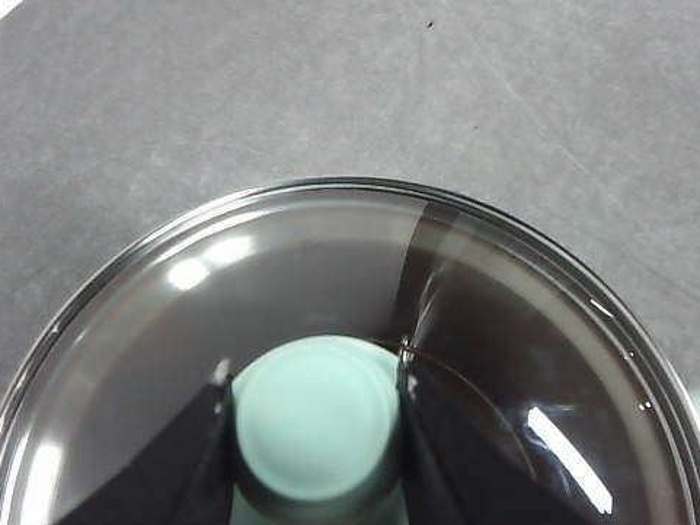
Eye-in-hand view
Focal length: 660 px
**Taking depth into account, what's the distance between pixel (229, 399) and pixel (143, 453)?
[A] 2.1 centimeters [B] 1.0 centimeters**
[A]

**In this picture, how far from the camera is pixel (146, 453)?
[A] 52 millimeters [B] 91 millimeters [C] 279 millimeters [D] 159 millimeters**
[B]

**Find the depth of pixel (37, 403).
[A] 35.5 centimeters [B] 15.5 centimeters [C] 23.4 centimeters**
[B]

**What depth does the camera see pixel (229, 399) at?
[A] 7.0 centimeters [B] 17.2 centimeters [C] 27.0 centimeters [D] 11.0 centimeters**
[D]

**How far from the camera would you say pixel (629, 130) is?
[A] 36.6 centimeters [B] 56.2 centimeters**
[A]

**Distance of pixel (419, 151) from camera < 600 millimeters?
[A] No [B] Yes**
[B]

